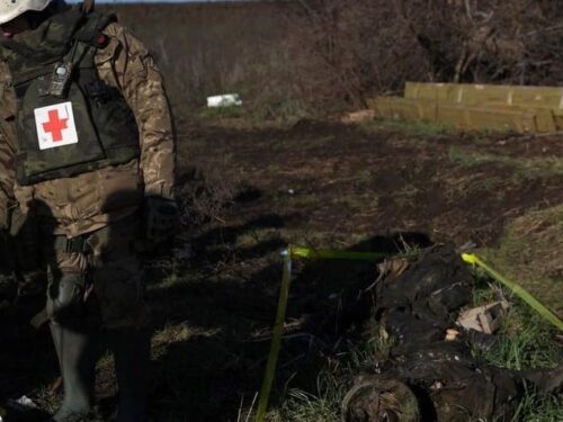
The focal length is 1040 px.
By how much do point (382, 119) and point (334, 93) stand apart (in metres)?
1.41

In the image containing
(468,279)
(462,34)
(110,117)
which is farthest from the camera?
(462,34)

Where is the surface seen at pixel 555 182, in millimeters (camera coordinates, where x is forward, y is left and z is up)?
(8426, -2239, 230)

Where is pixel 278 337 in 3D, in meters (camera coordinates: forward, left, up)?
(4.80, 0.01, -0.58)

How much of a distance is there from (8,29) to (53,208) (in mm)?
686

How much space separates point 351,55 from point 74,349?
36.0 ft

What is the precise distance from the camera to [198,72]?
17991mm

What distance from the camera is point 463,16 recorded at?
13883mm

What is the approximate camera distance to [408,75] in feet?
47.5

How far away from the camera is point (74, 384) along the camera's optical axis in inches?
166

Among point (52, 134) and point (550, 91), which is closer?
point (52, 134)

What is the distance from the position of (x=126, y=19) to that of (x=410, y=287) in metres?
29.4

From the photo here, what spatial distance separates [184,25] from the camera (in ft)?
112

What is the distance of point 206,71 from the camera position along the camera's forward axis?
18.4 metres

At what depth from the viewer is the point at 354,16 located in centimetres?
1454

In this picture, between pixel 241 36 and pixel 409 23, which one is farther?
pixel 241 36

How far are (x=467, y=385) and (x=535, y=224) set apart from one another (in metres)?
3.53

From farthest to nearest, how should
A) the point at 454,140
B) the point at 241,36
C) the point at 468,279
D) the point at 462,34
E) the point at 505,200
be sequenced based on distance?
the point at 241,36, the point at 462,34, the point at 454,140, the point at 505,200, the point at 468,279

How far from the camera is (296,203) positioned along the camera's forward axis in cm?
914

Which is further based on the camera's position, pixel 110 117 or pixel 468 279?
pixel 468 279

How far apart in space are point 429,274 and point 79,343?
82.9 inches

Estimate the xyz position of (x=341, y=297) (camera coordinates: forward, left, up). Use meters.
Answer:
(5.59, -0.32, -0.47)

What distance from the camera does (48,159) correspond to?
3.90 meters
